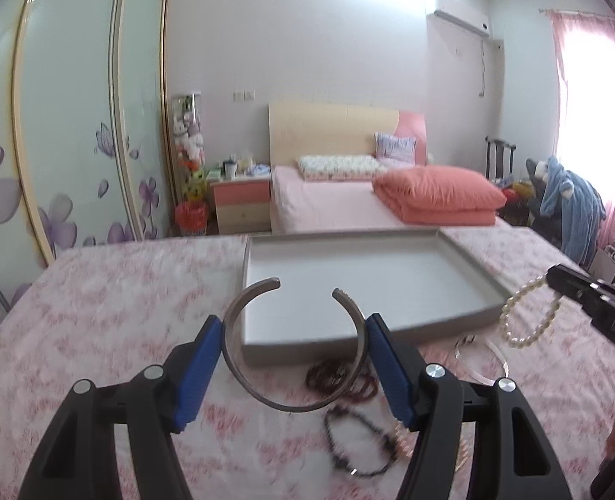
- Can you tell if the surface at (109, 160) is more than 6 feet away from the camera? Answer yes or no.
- no
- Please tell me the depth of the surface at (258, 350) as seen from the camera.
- 0.7 feet
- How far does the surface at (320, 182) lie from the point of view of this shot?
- 5.9 feet
